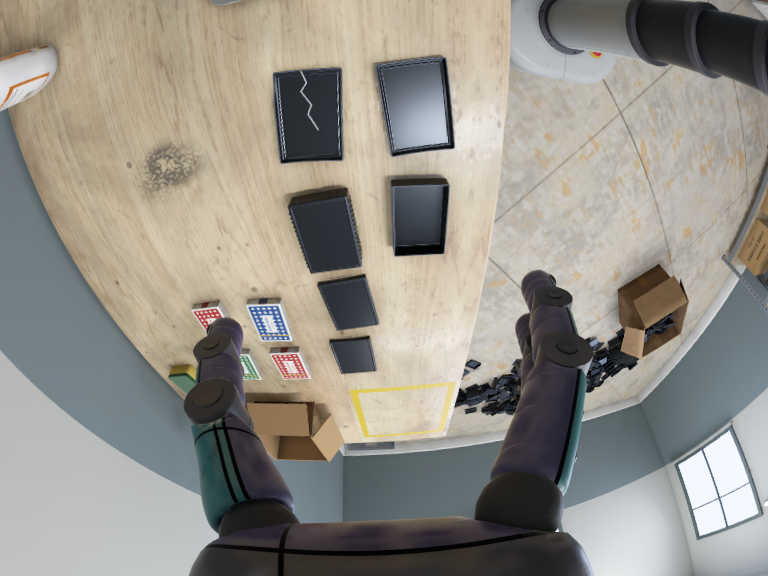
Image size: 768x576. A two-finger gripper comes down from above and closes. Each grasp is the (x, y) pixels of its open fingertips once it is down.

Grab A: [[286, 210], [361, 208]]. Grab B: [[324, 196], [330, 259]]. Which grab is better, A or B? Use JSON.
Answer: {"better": "A", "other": "too_narrow"}

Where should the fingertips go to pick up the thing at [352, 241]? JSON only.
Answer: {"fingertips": [[292, 235], [364, 224]]}

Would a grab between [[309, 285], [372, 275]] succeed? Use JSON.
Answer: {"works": false, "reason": "off_balance"}

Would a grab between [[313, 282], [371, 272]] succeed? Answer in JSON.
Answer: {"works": false, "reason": "off_balance"}

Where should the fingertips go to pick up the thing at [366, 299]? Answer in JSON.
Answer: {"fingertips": [[321, 308], [380, 298]]}

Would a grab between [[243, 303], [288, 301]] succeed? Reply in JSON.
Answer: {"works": true}

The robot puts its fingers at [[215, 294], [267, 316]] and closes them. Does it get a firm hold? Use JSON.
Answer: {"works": false, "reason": "finger_hits_object"}

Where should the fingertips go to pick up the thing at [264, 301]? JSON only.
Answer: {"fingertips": [[244, 305], [297, 325]]}

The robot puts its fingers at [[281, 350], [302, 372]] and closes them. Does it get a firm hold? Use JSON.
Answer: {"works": false, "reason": "too_narrow"}

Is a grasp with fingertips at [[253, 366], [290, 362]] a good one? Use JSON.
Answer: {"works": false, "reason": "finger_hits_object"}

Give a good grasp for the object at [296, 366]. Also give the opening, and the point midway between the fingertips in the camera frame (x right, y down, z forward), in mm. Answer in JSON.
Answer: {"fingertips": [[261, 347], [310, 350]], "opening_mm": 89, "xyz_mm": [-173, 108, 534]}

